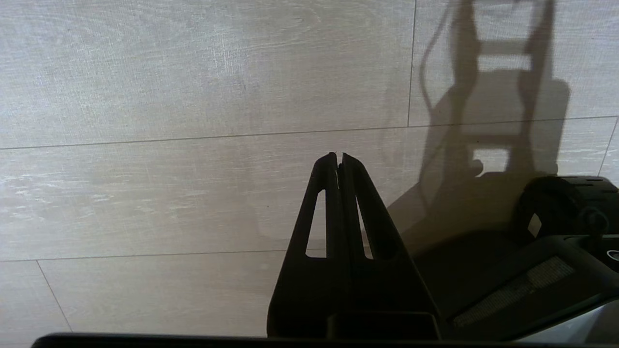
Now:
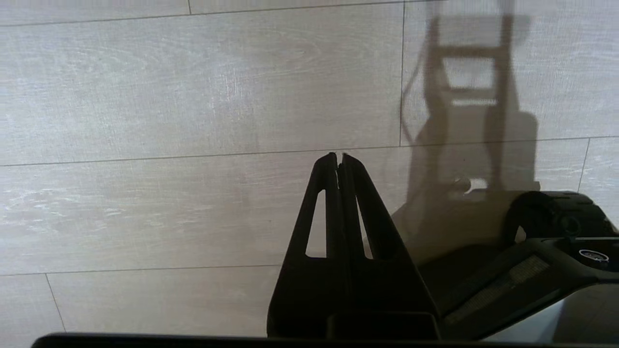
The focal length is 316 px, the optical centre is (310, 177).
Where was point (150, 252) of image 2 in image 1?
[142, 238]
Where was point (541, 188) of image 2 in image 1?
[559, 171]
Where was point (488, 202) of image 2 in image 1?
[501, 186]
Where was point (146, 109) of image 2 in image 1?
[126, 88]
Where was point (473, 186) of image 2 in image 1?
[485, 169]
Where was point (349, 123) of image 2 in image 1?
[353, 102]
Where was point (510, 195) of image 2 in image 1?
[525, 178]
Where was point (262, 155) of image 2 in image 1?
[257, 137]
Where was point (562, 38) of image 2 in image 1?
[602, 0]
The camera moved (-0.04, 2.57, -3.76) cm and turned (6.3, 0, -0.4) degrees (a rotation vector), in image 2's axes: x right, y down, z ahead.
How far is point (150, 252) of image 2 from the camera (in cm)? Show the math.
Same point in image 1: (142, 238)
Lens distortion: small
With the camera's turn undone = (142, 238) rotated by (-6.3, 0, 0.4) degrees = (137, 274)
Shift in y = 274 - 252 = 22 px
Pixels from centre = 274 - 177 = 97 px
Depth = (focal length * move down - pixels from centre * move ahead) / shift = (316 * 2.57 - 97 * (-3.76)) / 22 = (812.12 - (-364.72)) / 22 = 1176.84 / 22 = 53.5 cm
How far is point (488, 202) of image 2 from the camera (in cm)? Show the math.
Same point in image 1: (501, 186)
Lens distortion: small
With the camera's turn undone = (501, 186) rotated by (-6.3, 0, 0.4) degrees = (503, 222)
Shift in y = 222 - 202 = 20 px
Pixels from centre = 222 - 177 = 45 px
Depth = (focal length * move down - pixels from centre * move ahead) / shift = (316 * 2.57 - 45 * (-3.76)) / 20 = (812.12 - (-169.2)) / 20 = 981.32 / 20 = 49.1 cm
